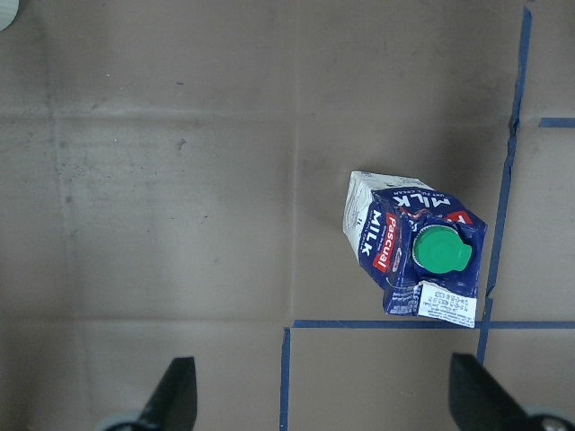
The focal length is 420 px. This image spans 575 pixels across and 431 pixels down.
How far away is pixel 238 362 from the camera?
0.497 m

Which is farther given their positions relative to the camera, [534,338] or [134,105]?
[534,338]

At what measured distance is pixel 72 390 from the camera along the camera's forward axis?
0.501 m

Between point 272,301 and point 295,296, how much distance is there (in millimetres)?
26

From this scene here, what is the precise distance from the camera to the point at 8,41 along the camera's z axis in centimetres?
40.7

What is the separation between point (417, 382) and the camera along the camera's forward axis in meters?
0.508

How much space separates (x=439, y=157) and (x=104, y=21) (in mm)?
365

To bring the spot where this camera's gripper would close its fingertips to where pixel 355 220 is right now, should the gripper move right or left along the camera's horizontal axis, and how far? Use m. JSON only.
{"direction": "right", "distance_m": 0.048}

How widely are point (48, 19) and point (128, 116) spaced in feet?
0.377

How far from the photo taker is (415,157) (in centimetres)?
44.3

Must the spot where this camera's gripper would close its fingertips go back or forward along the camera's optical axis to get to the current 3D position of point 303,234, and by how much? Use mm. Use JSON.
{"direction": "forward", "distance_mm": 301}

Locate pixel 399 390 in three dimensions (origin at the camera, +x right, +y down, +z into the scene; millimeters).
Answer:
(136, 213, 511)

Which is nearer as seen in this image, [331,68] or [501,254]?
[331,68]

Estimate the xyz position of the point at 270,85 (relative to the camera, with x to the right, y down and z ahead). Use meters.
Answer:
(-0.018, -0.133, 0.422)

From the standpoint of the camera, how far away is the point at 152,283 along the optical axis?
18.53 inches

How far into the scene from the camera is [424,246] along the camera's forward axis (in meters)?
0.271

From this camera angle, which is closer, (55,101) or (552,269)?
(55,101)

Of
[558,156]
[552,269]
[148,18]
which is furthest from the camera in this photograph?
[552,269]

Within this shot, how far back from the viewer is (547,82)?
426 millimetres

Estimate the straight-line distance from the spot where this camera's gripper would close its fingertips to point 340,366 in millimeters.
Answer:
366

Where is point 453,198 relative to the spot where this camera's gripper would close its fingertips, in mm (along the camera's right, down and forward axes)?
(117, -72, 166)

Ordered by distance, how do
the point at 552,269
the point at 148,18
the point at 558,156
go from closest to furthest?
the point at 148,18
the point at 558,156
the point at 552,269

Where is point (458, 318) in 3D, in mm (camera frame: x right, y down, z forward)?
(113, 68, 278)

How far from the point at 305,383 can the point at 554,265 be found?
0.320 meters

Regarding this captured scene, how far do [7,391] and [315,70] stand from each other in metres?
0.518

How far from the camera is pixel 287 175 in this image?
445 mm

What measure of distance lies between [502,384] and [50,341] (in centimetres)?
54.6
